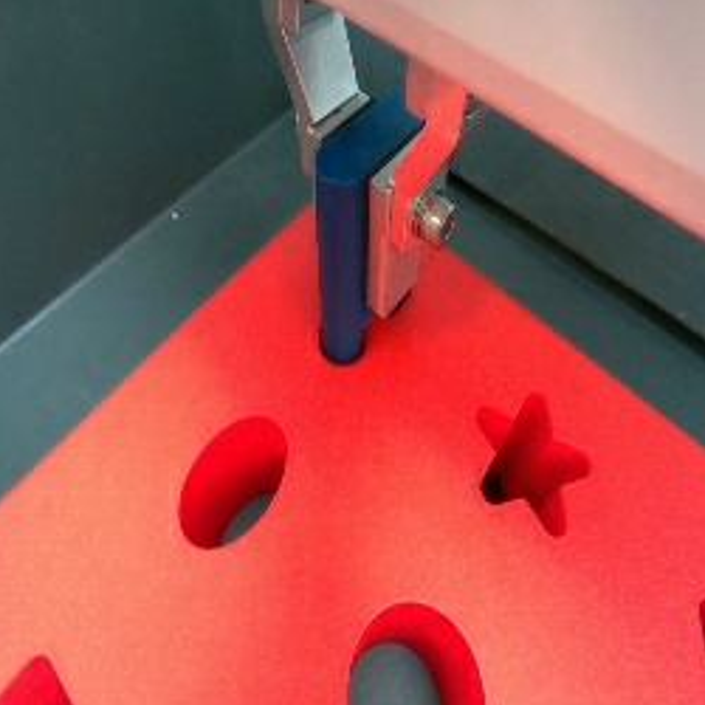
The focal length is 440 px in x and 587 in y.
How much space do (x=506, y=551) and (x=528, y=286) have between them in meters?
0.146

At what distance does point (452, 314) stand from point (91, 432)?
5.12 inches

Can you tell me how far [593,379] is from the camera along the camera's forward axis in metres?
0.159

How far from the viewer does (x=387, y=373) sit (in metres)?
0.156

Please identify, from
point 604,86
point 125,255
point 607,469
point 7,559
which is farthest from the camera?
point 125,255

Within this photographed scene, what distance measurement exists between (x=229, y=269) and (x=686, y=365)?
0.242m

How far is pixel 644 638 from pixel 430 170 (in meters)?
0.112

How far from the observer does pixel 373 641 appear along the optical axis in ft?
0.479

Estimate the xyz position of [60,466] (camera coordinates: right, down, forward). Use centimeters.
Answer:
(-9.1, 2.7, 13.4)

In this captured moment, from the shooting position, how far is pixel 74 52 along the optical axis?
20.1 cm

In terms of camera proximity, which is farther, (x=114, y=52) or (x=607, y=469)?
(x=114, y=52)

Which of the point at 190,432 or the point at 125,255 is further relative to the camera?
the point at 125,255

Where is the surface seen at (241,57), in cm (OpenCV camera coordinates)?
(-6.8, -13.5, 26.7)

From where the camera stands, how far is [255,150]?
28.7cm

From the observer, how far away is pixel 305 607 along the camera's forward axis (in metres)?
0.120

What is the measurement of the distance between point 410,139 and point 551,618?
108mm

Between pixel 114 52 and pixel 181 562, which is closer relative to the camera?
pixel 181 562

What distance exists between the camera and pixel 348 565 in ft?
0.412

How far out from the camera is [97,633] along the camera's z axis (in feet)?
0.374

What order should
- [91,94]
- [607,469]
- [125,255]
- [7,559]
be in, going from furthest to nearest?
[125,255] → [91,94] → [607,469] → [7,559]

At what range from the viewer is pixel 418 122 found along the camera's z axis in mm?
126

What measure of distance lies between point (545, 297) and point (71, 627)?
23.5 cm

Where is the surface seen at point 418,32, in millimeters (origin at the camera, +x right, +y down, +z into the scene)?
(12, -43, 78)
